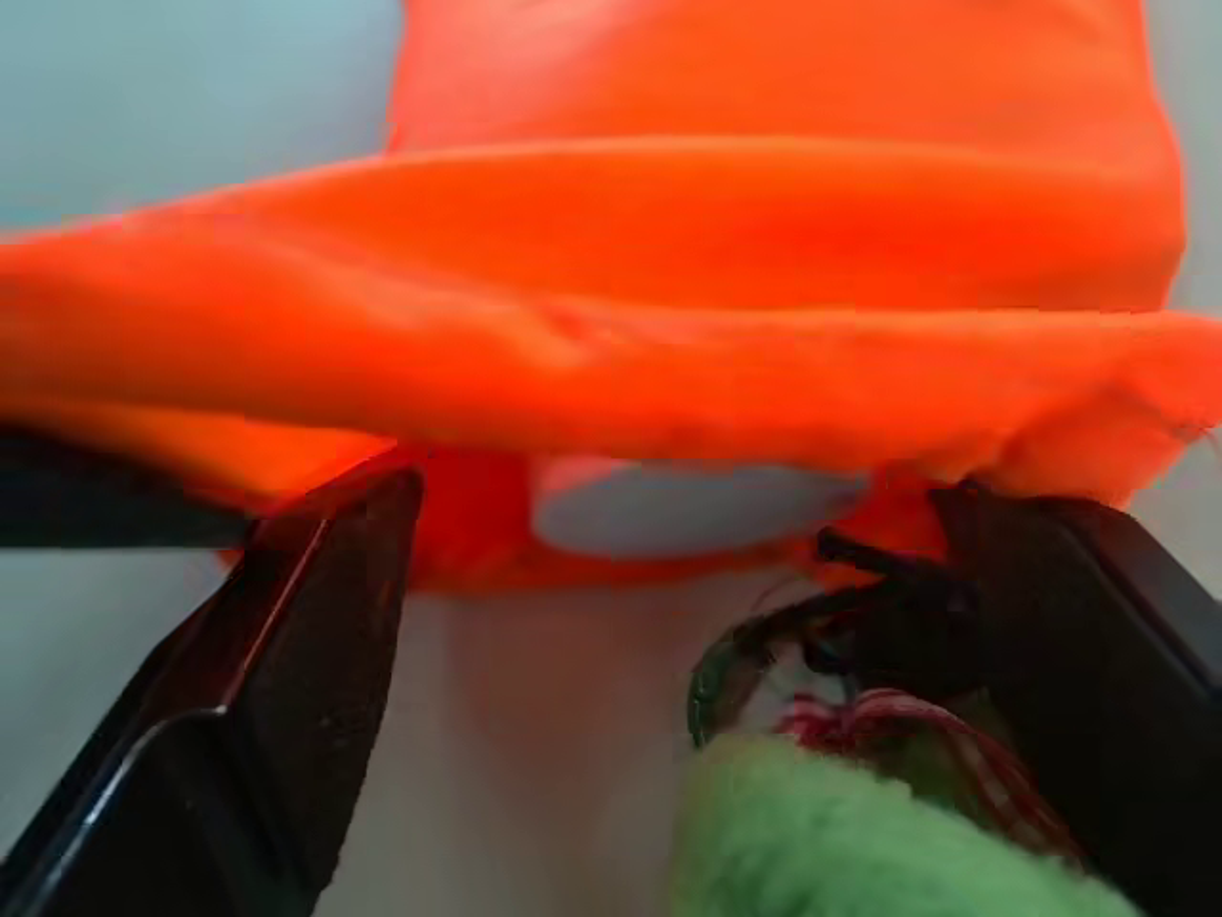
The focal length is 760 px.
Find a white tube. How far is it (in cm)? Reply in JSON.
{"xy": [674, 507], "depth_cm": 8.8}
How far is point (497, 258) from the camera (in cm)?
7.6
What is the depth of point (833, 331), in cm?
6.5
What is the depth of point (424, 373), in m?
0.063
